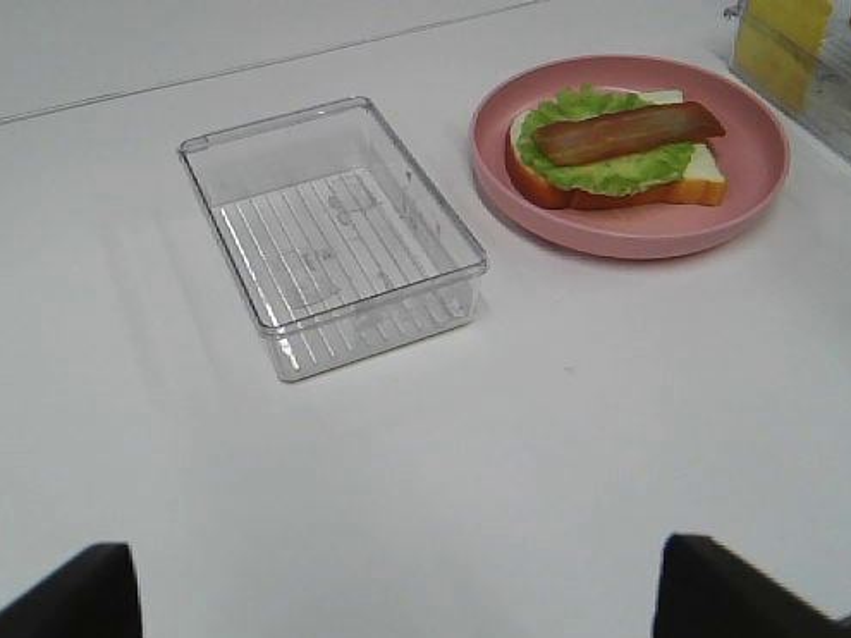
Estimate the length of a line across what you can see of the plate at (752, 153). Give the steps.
Physical size ≈ 20.3 cm
Edge pixels: (473, 157), (788, 157)
Size in pixels = 788 - 473 = 315 px
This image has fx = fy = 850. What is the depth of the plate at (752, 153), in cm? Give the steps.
Depth = focal length * physical size / size in pixels = 850 * 20.3 / 315 = 54.8 cm
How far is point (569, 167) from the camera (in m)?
0.558
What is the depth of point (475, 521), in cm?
41.3
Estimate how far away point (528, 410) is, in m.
0.459
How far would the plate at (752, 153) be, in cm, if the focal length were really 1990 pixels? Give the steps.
Depth = focal length * physical size / size in pixels = 1990 * 20.3 / 315 = 128.2 cm
